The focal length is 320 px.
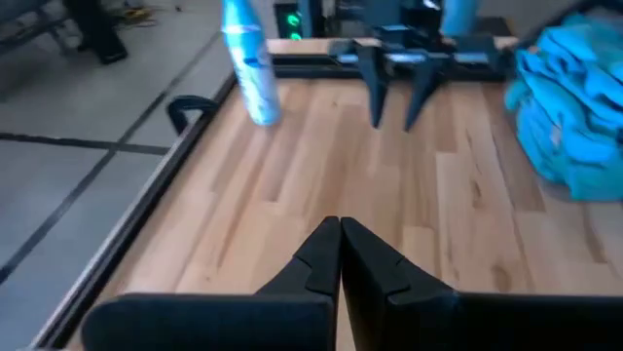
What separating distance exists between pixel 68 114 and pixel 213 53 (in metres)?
1.283

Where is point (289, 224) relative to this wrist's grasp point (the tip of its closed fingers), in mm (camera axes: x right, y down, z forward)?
(-43, 44, 323)

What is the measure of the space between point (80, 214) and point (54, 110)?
136.2 cm

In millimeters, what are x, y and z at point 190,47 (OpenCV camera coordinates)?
(-1203, -1276, 3054)

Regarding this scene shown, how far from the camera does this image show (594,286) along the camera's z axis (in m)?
0.335

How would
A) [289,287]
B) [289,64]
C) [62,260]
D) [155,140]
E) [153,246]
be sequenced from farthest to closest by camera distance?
[155,140] → [62,260] → [289,64] → [153,246] → [289,287]

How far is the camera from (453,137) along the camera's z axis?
0.512 metres

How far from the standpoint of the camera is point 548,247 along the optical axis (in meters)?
0.370

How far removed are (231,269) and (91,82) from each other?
3.196m

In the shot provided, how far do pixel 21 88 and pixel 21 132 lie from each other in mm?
817

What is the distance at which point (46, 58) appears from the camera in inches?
127.34

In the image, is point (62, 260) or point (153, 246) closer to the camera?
point (153, 246)

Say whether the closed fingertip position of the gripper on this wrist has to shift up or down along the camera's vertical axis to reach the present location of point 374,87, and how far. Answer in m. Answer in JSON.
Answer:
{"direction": "up", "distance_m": 0.124}

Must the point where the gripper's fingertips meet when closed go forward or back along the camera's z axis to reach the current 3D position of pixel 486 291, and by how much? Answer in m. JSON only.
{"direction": "forward", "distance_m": 0.234}

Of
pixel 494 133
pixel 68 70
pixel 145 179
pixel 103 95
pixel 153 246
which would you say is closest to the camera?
pixel 153 246

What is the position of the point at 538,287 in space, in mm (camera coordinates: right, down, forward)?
(246, 119, 340)

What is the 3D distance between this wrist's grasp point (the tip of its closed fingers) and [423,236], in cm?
32.1

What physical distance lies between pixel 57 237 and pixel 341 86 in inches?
69.41

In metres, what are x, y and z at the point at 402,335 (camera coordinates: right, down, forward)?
(0.015, 0.026, 0.052)

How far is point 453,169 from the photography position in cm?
46.8

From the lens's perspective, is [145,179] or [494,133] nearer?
[494,133]

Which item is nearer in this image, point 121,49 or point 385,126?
point 385,126

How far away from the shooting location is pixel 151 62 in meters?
2.918

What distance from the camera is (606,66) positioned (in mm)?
385

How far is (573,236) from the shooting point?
1.231ft

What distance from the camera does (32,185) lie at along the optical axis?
75.59 inches

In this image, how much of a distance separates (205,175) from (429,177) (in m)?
0.350
